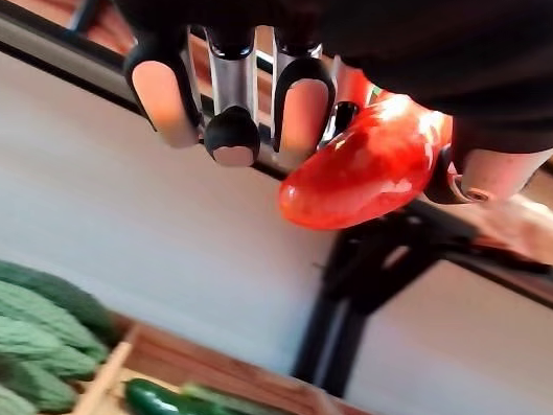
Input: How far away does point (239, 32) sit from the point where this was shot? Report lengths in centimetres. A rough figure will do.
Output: 10cm
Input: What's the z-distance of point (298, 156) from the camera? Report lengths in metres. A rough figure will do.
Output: 0.12m
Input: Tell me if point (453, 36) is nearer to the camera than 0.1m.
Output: Yes
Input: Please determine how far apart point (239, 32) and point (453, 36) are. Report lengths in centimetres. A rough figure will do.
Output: 6cm
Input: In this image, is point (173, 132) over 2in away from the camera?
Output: Yes
